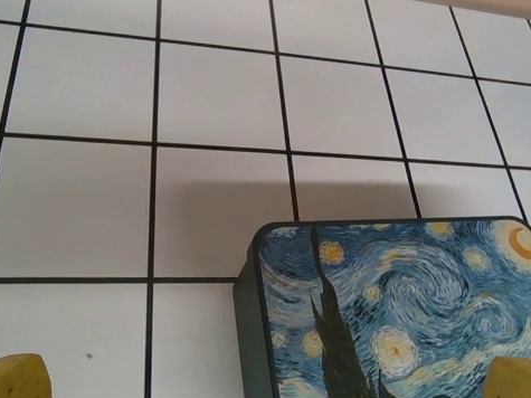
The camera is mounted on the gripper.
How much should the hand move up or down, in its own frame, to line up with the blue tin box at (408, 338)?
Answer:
7.2 centimetres down
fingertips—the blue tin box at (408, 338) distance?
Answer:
13.6 centimetres
